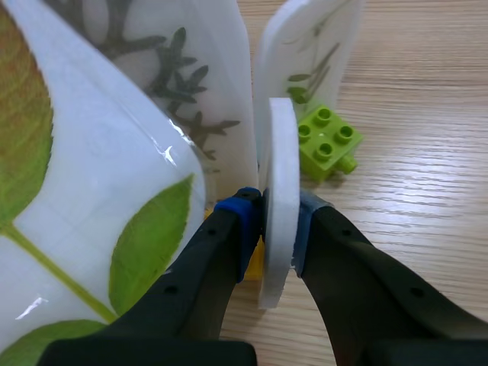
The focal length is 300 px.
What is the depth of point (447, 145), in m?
0.18
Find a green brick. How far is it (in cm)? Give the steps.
Position in the image: (329, 140)
Edges: (305, 172), (345, 122)
Span in the image = √((345 - 305)² + (172 - 122)²) = 64 px
Actual span ≈ 3.5 cm
Distance = focal length × actual span / span in the image = 300 × 3.5 / 64 = 16.4 cm
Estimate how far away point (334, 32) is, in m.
0.12
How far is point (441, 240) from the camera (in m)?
0.16
